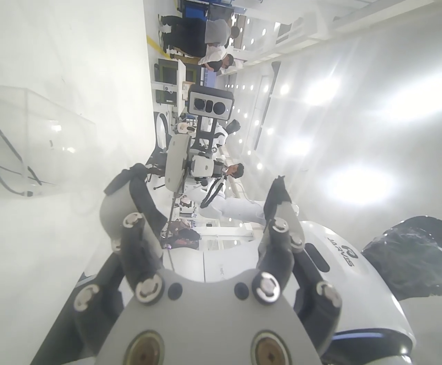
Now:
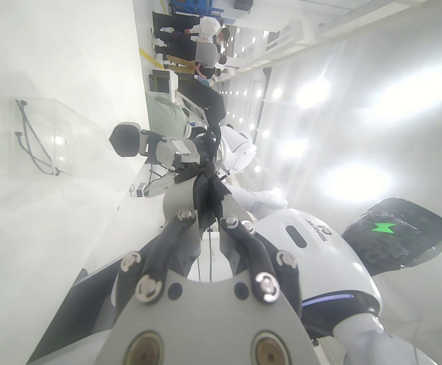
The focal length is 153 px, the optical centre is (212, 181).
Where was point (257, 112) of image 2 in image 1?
[262, 108]
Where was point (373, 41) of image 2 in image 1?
[389, 38]
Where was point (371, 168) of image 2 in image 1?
[377, 171]
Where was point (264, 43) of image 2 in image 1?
[275, 36]
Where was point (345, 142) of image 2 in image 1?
[351, 143]
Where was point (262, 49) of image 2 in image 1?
[272, 42]
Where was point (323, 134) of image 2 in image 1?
[329, 135]
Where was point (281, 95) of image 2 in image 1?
[289, 92]
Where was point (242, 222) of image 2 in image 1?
moved
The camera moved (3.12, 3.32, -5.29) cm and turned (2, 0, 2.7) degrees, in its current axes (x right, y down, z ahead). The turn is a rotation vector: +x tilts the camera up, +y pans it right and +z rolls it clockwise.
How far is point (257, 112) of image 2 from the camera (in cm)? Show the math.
Same point in image 1: (262, 108)
Lens distortion: small
Without the rotation = (262, 108) rotated by (-2, 0, -2.7) degrees = (258, 112)
Parallax in x = 258 - 257 = 1 px, too small to triangulate
Depth ≈ 596.3 cm
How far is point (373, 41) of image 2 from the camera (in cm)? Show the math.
Same point in image 1: (389, 38)
Lens distortion: small
Without the rotation = (389, 38) rotated by (-2, 0, -2.7) degrees = (377, 40)
Parallax in x = 377 - 373 = 4 px, too small to triangulate
Depth ≈ 316.1 cm
